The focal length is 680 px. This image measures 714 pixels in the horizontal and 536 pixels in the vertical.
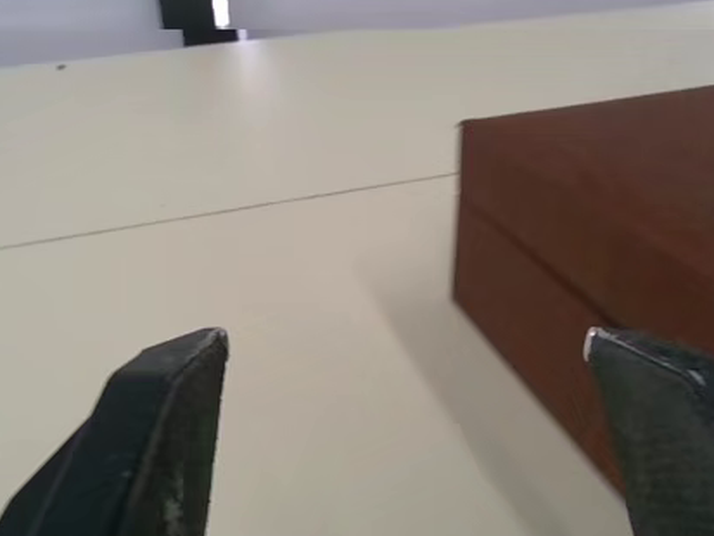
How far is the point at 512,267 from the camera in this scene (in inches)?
9.27

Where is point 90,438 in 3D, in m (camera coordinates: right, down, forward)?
(-0.025, 0.016, 0.064)

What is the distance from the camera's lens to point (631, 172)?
0.20 metres

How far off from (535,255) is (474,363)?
0.187 feet

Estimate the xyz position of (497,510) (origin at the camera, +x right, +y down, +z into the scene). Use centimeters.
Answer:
(4.1, 7.2, 20.0)

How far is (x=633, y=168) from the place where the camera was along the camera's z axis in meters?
0.21

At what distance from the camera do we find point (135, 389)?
71 mm

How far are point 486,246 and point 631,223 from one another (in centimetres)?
7.7

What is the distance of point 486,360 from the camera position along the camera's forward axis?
0.852 feet

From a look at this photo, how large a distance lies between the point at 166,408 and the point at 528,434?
7.08 inches

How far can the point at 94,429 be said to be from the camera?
6.5 centimetres

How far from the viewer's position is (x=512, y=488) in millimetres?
207

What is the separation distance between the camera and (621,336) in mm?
92

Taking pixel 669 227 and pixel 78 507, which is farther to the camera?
pixel 669 227

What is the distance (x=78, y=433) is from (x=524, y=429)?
18.6cm

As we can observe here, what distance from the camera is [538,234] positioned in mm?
216

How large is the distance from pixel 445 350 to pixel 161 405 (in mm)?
207

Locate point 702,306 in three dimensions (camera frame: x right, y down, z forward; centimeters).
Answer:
(7.8, 0.9, 15.4)
